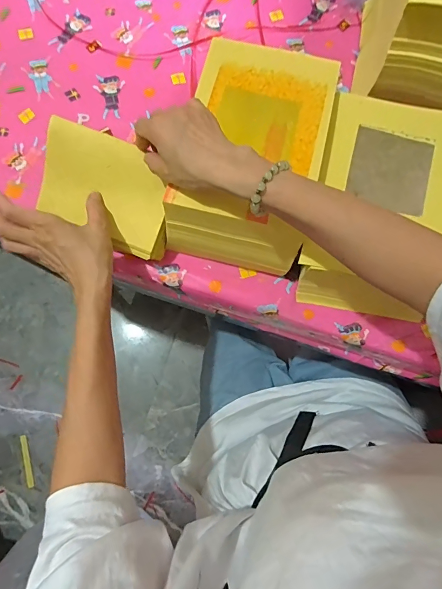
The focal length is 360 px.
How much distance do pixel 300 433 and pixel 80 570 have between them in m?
0.317

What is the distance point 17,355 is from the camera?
1166 mm

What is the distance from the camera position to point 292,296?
1.542ft

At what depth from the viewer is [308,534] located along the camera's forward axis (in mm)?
234

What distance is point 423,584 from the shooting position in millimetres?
182

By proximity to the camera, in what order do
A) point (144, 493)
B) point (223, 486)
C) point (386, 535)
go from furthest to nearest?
point (144, 493) → point (223, 486) → point (386, 535)

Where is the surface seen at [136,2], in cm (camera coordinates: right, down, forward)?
(-13.3, -46.4, 57.0)

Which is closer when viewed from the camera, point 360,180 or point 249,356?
point 360,180

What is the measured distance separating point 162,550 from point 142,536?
1.13 inches

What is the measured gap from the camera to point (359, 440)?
0.467 m

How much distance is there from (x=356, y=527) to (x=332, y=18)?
2.258 feet

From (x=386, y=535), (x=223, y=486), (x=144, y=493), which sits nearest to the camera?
(x=386, y=535)

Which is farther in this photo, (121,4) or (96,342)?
(121,4)

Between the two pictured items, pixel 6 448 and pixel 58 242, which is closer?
pixel 58 242

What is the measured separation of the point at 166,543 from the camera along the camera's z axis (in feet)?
1.037

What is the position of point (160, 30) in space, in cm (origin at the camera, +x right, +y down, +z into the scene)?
(-9.3, -40.8, 55.6)

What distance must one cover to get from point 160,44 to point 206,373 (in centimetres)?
54.7

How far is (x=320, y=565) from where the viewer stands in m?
0.213

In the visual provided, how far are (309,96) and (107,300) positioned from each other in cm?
32.1

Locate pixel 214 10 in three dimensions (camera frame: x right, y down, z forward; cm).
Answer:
(-1.1, -44.8, 56.7)

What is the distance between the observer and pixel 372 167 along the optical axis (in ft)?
1.629

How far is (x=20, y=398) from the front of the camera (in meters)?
1.131

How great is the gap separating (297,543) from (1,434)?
45.88 inches
